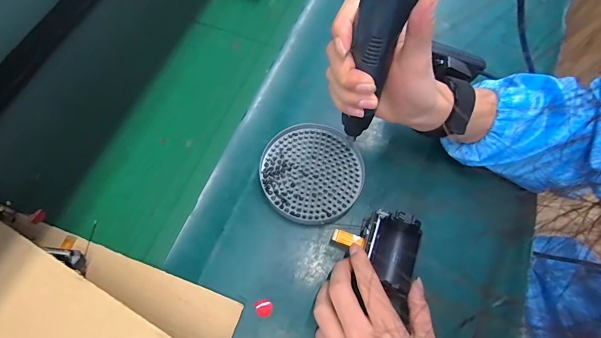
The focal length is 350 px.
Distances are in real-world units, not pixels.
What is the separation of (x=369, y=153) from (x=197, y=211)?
0.681 feet

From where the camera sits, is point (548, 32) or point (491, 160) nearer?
point (491, 160)

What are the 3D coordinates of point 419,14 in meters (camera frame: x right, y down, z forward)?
(0.082, -0.107, 0.243)

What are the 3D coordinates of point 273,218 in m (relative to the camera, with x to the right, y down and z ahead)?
(-0.029, 0.054, 0.386)

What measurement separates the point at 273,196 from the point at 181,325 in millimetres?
153

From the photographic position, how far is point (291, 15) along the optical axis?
0.503 m

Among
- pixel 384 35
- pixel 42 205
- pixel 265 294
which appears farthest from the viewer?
pixel 42 205

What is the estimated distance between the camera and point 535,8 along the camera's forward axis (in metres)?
0.518

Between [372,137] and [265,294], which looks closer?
[265,294]

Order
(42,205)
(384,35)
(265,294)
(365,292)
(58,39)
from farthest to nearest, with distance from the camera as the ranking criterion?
(58,39)
(42,205)
(265,294)
(365,292)
(384,35)

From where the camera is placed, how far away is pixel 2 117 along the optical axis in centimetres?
45.3

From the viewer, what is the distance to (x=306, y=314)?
0.353m

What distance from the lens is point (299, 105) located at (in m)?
0.445

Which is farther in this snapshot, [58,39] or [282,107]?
[58,39]

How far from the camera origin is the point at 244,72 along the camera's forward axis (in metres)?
0.467

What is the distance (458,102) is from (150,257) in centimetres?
34.5

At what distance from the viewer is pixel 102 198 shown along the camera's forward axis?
403 mm

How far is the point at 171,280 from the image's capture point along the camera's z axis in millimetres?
353

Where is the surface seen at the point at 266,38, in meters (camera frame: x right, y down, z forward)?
(-0.048, -0.183, 0.494)

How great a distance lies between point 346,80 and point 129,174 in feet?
0.936

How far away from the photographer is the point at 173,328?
327 millimetres

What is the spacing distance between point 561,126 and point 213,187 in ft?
1.206

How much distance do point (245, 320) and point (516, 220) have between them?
318 mm
